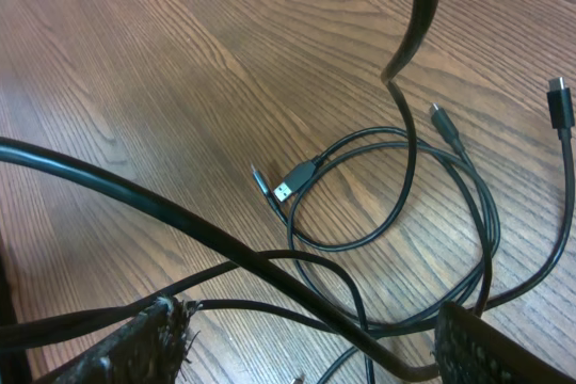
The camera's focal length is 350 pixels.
Does the small plug at (559, 101) lie left or right of the jaws?
A. left B. right
B
How far from the camera would you say the small plug at (559, 101) is?
A. 22 centimeters B. 7 centimeters C. 15 centimeters D. 10 centimeters
A
gripper to the USB plug at (287, 192): go left or go right?
A. right B. left
B
What's the approach distance from the fingertips to the USB plug at (287, 192)?
A. 10 centimeters B. 19 centimeters
B
